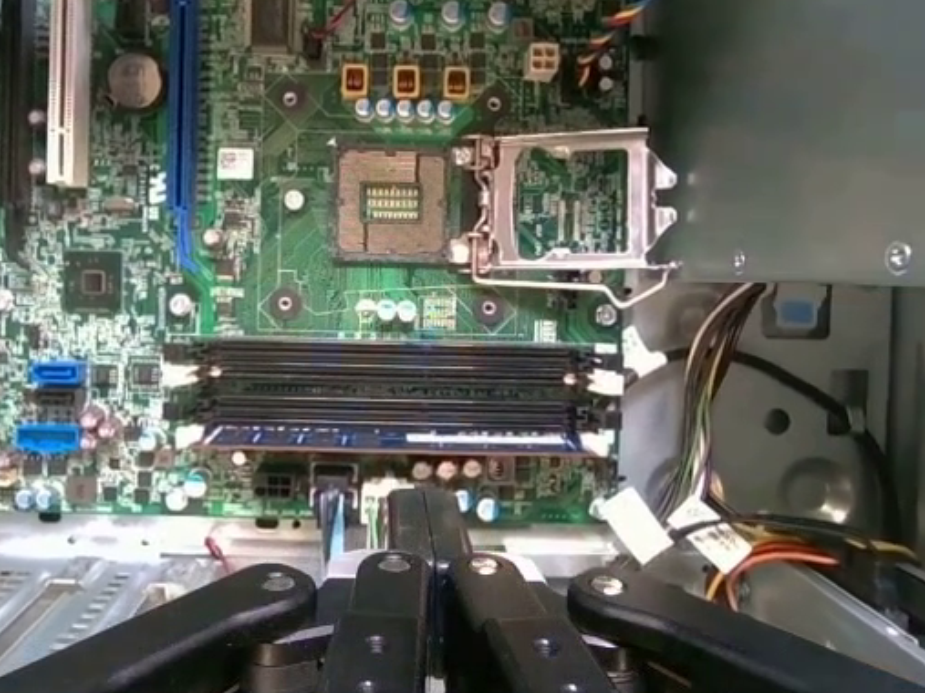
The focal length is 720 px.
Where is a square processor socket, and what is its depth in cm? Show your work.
Location: (389, 190)
Edges: (336, 204), (446, 204)
Apparent size = 446 - 336 = 110 px
True size ≈ 4.0 cm
Distance = focal length * true size / apparent size = 720 * 4.0 / 110 = 26.2 cm
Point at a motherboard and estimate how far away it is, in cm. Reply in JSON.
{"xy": [258, 81], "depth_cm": 26.7}
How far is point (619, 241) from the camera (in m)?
0.264
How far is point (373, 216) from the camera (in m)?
0.267
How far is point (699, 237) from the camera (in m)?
0.223
